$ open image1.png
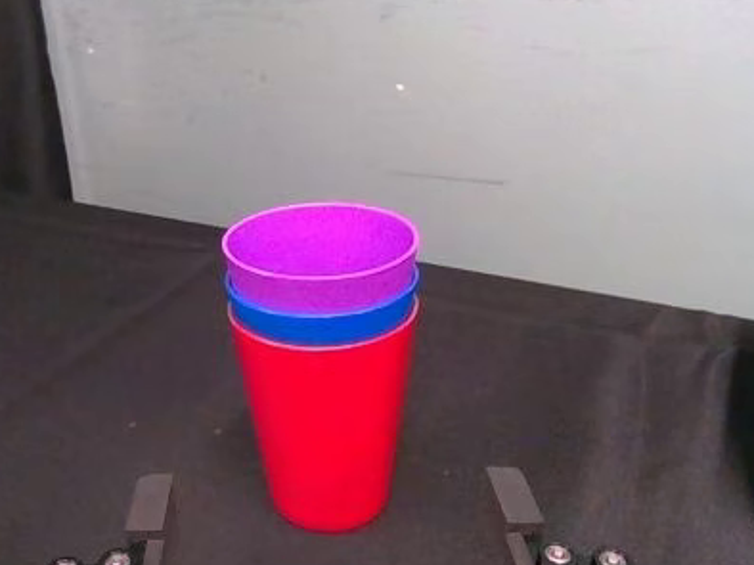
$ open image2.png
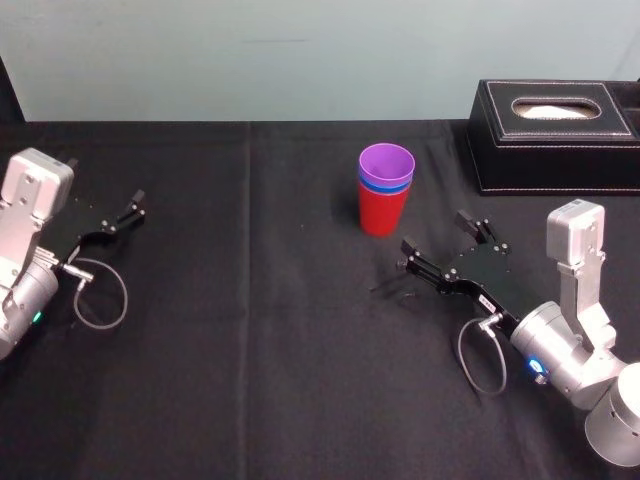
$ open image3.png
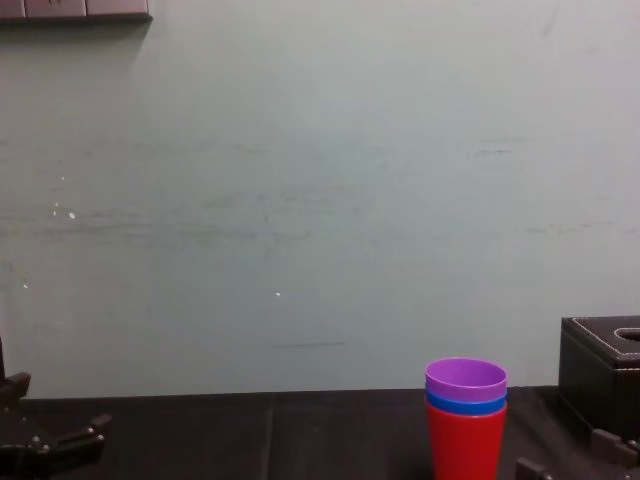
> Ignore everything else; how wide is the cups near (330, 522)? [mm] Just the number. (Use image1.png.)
53
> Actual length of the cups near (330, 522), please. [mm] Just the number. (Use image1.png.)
116
